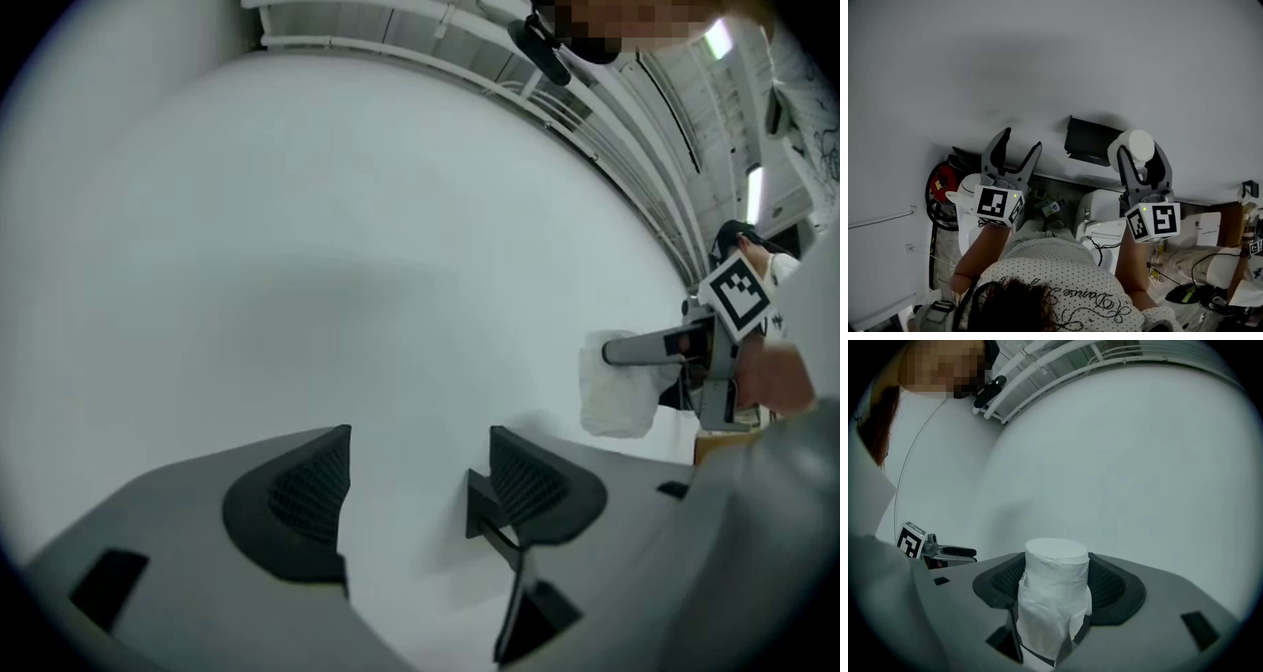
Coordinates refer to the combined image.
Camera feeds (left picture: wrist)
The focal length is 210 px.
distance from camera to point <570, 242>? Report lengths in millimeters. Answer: Roughly 427mm.
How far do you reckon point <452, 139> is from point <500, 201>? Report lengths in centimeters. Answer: approx 22.7cm
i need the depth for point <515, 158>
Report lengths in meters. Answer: Somewhere near 0.487m.
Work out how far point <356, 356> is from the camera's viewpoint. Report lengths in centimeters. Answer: 20.9cm or so.
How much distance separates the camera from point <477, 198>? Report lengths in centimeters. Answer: Roughly 34.6cm from the viewpoint.
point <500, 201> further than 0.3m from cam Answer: Yes.
